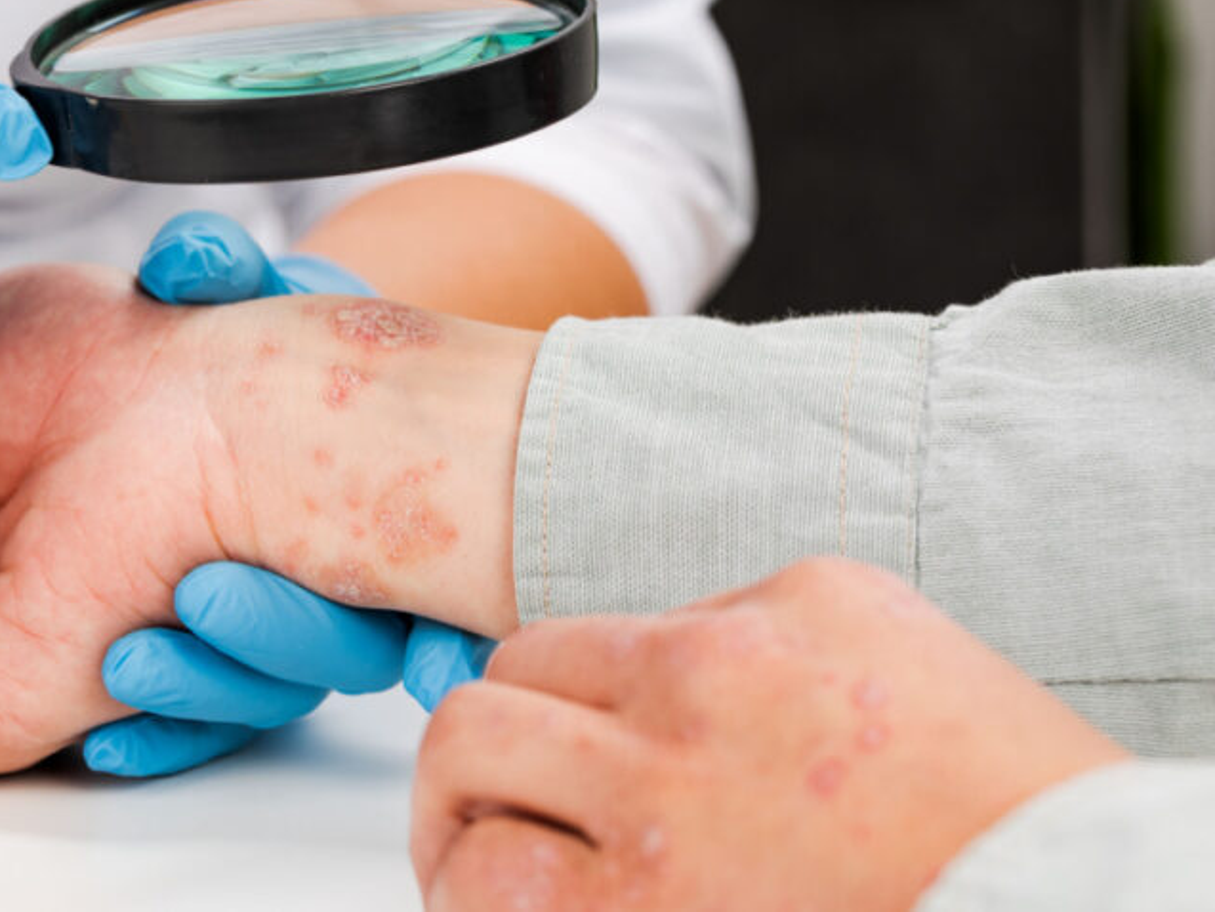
how far away is the ribbed cuff at (714, 455) from the magnifying glass lens at (298, 41)
(in cm)

Approx. 12 centimetres

